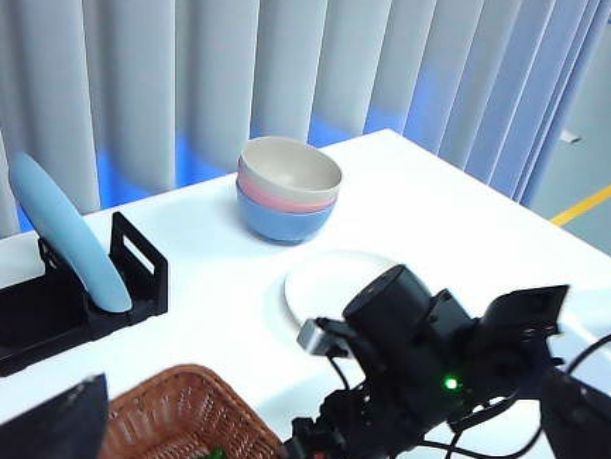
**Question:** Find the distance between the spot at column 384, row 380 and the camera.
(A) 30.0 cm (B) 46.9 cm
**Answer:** B

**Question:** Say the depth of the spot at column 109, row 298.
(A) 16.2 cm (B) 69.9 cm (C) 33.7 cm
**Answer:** B

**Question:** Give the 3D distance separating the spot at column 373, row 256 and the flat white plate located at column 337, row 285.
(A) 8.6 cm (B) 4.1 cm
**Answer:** A

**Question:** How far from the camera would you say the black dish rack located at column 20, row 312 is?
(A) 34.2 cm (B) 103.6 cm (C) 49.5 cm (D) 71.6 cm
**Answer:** D

